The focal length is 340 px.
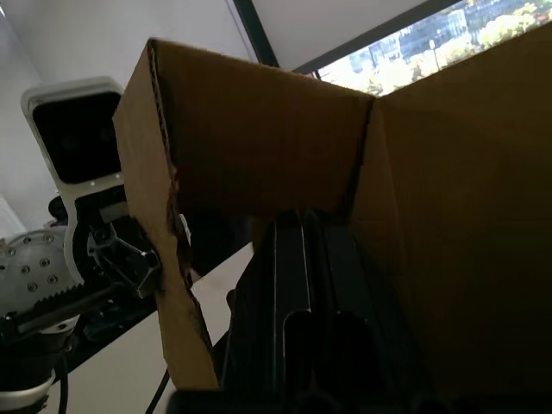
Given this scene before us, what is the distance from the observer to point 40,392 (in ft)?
0.79

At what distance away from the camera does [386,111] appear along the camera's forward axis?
106 millimetres

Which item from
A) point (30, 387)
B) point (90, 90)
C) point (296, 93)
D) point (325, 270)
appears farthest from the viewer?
point (30, 387)

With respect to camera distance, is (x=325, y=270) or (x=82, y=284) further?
(x=82, y=284)

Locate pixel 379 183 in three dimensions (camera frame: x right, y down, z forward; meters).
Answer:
(0.032, -0.009, 0.111)

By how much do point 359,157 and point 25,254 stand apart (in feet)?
0.68

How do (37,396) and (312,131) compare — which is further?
(37,396)

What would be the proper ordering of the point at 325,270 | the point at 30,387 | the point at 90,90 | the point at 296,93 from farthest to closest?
the point at 30,387 > the point at 90,90 > the point at 296,93 > the point at 325,270

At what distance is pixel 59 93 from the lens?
14.9cm

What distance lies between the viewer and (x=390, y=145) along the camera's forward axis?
0.348 feet

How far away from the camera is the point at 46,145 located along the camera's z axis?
14.8 centimetres

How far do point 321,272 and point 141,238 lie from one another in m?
0.09

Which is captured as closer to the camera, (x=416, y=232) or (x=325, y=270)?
(x=325, y=270)

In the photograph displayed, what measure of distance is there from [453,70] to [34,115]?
0.16m

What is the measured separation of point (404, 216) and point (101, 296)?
0.426 feet

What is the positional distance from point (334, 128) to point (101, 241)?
0.378 ft

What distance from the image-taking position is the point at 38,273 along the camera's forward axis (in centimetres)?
20.7

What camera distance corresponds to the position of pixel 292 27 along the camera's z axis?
0.89 metres

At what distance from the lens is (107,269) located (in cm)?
15.0

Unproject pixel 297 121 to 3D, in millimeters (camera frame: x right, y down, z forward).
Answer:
(5, -27, 105)

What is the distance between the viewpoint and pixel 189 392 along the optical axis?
62mm

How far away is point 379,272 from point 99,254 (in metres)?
0.13

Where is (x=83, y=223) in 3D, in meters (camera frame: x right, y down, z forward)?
(-0.097, 0.007, 0.165)
